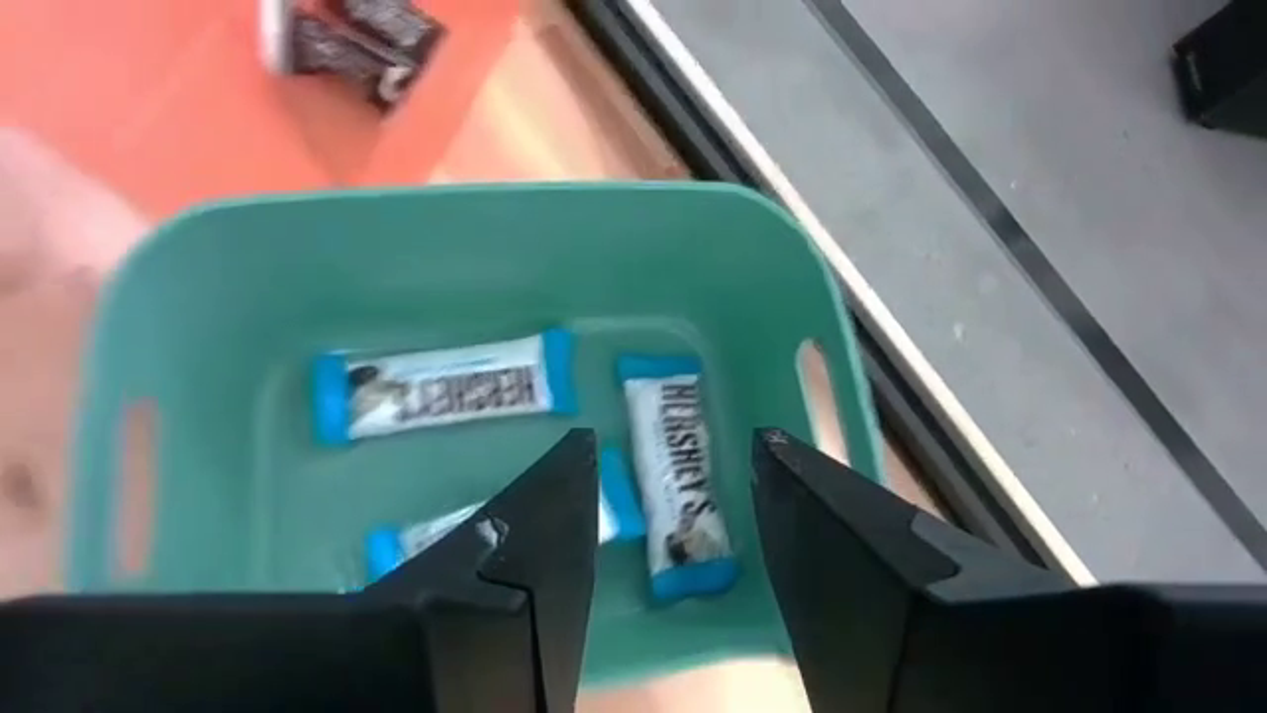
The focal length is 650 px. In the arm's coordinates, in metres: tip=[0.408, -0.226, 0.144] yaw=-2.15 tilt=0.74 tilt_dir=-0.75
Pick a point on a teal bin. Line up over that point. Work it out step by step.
Teal bin: at (676, 268)
Going straight down, the gripper lands at: (599, 537)
Error right in the picture ≈ 0.022 m
Error up in the picture ≈ 0.092 m
Picture right, in the arm's axes = (cos(yaw), sin(yaw)) = (cos(-2.15), sin(-2.15)) = (-0.547, -0.837)
Picture up, in the arm's axes = (-sin(yaw), cos(yaw)) = (0.837, -0.547)
Move = error right · picture right + error up · picture up = 0.022 · (-0.547, -0.837) + 0.092 · (0.837, -0.547) = (0.065, -0.069) m
Target = tip + move = (0.408, -0.226) + (0.065, -0.069) = (0.473, -0.295) m
Length of the move = √(0.065² + (-0.069)²) = 0.095 m
Lined up before the move (within 0.02 m)? 0.095 ≥ 0.02, so no
